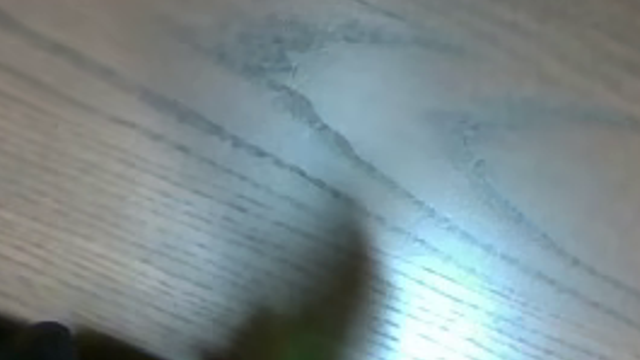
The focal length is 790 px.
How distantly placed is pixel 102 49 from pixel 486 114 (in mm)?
167

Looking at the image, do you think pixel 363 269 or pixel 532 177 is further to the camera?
pixel 363 269

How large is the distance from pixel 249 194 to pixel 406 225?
0.070 metres

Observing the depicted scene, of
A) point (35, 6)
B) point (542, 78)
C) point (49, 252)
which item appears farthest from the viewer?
point (49, 252)

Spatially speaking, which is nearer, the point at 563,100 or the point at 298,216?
the point at 563,100

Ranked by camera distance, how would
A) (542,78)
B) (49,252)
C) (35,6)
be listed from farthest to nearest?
(49,252) → (35,6) → (542,78)

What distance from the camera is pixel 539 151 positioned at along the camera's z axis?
328mm

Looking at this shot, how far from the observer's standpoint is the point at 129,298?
0.385 metres

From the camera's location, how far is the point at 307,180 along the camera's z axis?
13.80 inches

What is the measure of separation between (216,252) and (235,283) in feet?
0.056

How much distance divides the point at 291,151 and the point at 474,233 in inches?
3.46

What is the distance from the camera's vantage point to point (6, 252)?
389 millimetres

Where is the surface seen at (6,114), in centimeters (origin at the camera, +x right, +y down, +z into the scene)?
(-13.5, -3.0, 36.8)

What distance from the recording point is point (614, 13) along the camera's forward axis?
0.997 feet

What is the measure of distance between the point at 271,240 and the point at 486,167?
3.99 inches

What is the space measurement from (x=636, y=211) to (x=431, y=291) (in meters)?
0.098

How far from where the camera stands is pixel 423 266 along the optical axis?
0.353 m

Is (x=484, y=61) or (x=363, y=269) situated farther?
(x=363, y=269)

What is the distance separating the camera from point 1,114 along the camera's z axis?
36.8cm

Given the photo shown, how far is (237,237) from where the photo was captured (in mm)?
365

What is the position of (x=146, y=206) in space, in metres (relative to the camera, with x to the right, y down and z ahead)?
(-0.075, 0.011, 0.369)

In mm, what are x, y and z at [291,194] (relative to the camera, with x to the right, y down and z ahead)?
(-11, 6, 354)

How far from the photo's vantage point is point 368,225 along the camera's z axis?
1.155 ft
